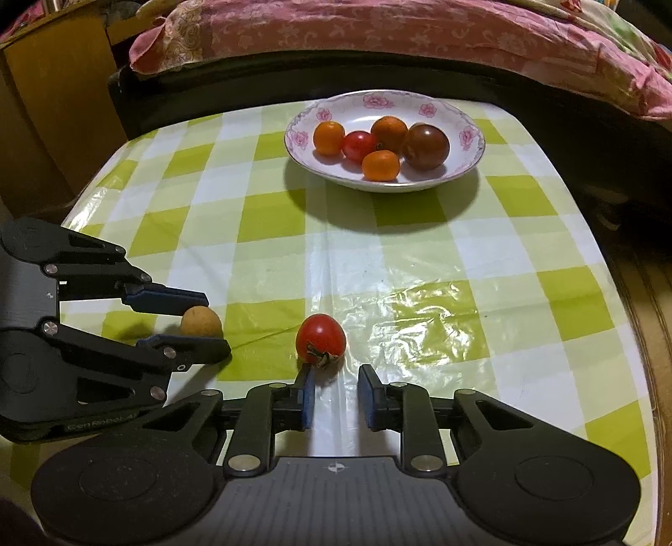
Input: Which sits in front relative to the camera, point column 348, row 46 or point column 420, row 346?
Output: point column 420, row 346
Input: How far back from the lens is point column 225, row 40?
Output: 28.3 cm
Input: If you measured from the camera, would point column 291, row 453 or point column 380, row 319 be closer?
Output: point column 291, row 453
Input: How far apart are point column 320, row 439 and point column 325, row 112 in real space, point to point?
Output: 30.5 cm
Input: Need to know the nearer one: point column 325, row 112 or point column 320, row 439.
Output: point column 320, row 439
